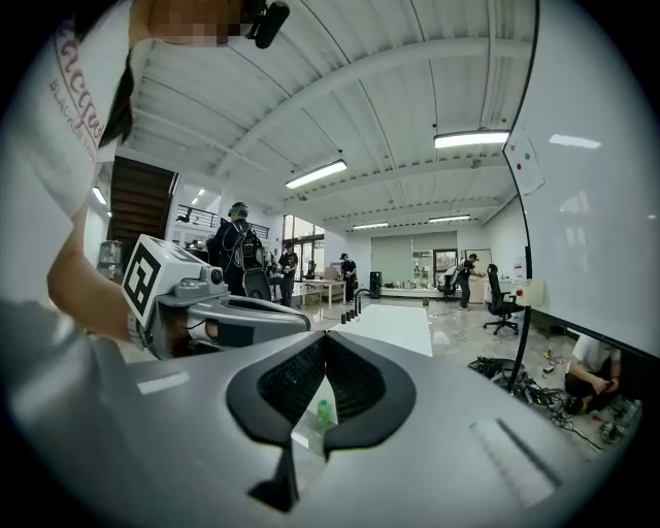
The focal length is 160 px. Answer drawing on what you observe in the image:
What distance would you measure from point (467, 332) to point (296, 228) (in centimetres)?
478.6

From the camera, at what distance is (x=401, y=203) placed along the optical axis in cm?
387.6

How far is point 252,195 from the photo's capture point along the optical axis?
3142mm

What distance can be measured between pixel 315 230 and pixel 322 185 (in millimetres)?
1672

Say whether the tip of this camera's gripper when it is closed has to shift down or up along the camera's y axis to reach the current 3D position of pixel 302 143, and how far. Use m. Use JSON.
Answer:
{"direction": "up", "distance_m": 1.847}

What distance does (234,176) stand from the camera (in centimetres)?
269.7

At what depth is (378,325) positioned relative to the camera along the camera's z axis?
127.5cm

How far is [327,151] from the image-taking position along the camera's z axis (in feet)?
7.082

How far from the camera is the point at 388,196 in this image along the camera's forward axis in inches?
139.90

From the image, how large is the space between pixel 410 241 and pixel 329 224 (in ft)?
8.776

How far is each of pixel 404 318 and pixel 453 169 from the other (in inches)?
96.56

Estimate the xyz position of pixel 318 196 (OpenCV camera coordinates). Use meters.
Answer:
(-0.245, -1.491, 3.345)

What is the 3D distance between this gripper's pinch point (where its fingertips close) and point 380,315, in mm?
1673

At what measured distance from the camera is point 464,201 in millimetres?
3203

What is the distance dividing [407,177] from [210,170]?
3658 mm

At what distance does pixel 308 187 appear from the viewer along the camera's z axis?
3.273m

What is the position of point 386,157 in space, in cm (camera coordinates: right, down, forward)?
(94.2, -174.1, 220.3)

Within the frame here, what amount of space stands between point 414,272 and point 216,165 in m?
5.836

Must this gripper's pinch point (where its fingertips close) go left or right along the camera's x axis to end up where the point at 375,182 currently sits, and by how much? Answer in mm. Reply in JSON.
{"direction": "right", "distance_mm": 873}

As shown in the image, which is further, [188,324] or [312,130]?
[312,130]

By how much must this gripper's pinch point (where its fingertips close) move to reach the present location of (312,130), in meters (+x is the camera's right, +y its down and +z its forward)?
(-0.213, -1.870, 1.652)

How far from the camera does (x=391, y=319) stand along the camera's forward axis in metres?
1.439

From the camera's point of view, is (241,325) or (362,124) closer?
(241,325)

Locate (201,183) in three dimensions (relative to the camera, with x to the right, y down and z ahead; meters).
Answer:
(-2.514, -1.574, 2.372)

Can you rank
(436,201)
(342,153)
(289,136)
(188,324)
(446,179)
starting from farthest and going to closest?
(436,201) → (446,179) → (342,153) → (289,136) → (188,324)

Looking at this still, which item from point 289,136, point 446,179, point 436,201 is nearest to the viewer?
point 289,136

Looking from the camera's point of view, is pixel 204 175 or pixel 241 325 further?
pixel 204 175
